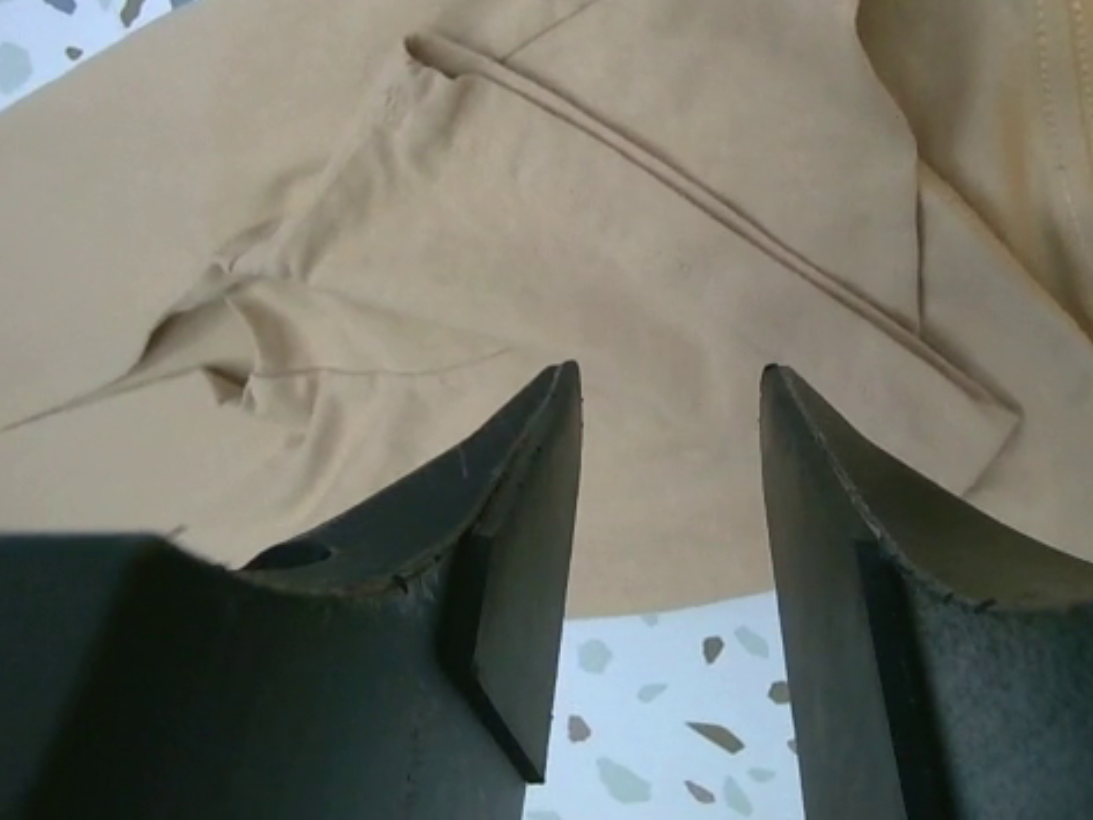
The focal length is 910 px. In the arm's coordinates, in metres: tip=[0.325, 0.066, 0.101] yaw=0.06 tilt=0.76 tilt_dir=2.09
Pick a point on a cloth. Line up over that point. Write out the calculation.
Cloth: at (700, 72)
Going straight down, the gripper lands at: (797, 290)
Offset right in the image: about -0.028 m
Offset up in the image: about 0.051 m
Image right, in the arm's axes = (cos(yaw), sin(yaw)) = (cos(0.06), sin(0.06)) = (0.998, 0.060)
Image up, in the arm's axes = (-sin(yaw), cos(yaw)) = (-0.060, 0.998)
Move = offset right * image right + offset up * image up = -0.028 * (0.998, 0.060) + 0.051 * (-0.060, 0.998) = (-0.031, 0.049) m
Goal = tip + move = (0.325, 0.066) + (-0.031, 0.049) = (0.294, 0.115) m
Length of the move = sqrt((-0.031)^2 + 0.049^2) = 0.058 m
Lined up before moving (within 0.02 m)? 0.058 >= 0.02, so no
